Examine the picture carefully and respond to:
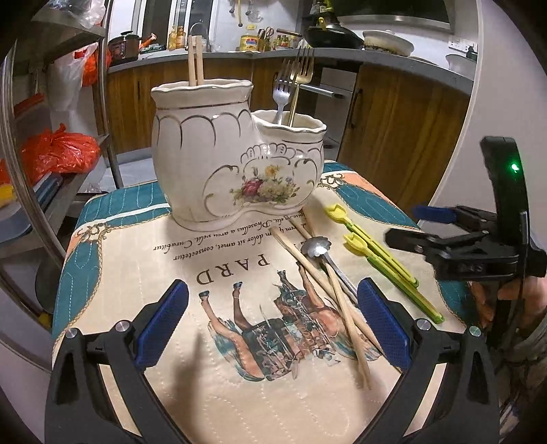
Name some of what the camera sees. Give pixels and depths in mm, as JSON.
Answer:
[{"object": "printed mat", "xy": [144, 260], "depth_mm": 157}, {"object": "metal spoon", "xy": [316, 248], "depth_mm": 179}]

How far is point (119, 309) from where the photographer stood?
119 millimetres

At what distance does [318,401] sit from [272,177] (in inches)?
7.01

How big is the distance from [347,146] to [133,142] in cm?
144.5

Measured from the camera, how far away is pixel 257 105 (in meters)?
1.29

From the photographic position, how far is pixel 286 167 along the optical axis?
7.08 inches

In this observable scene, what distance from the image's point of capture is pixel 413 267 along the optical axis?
0.18 meters

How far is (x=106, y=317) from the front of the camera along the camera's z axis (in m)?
0.11

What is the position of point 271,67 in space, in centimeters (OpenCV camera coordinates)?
(0.6, -93.5, 99.9)

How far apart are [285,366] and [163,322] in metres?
0.08

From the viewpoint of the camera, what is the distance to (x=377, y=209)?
260 mm

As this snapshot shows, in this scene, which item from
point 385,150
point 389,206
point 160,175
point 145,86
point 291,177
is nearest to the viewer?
point 160,175

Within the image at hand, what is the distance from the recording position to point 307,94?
2.596ft

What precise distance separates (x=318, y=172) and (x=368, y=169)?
1.668ft

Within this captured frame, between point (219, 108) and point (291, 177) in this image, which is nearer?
point (219, 108)

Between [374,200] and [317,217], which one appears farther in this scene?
[374,200]

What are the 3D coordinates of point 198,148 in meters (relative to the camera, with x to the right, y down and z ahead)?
(-0.050, -0.053, 0.133)

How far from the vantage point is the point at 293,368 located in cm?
11.0
